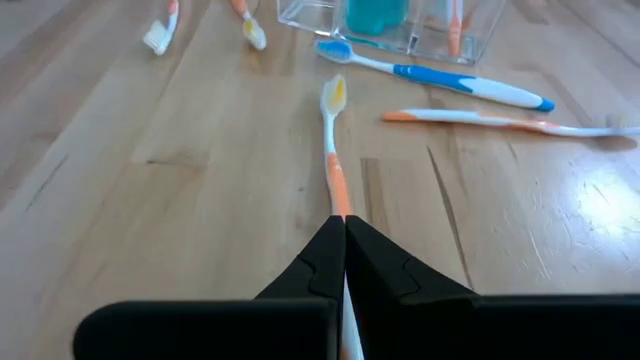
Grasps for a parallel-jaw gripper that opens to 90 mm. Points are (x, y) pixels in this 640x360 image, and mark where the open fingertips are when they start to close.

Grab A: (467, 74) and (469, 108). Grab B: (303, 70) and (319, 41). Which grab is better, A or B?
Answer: A

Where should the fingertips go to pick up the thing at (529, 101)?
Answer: [[410, 95], [422, 61]]

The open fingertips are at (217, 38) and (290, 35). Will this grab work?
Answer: Yes

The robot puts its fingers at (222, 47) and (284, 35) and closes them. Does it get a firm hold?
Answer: Yes

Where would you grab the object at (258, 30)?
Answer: [[233, 46], [275, 37]]

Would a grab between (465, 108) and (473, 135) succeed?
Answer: Yes

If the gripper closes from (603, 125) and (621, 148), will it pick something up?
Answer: No

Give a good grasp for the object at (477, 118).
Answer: [[467, 107], [480, 137]]

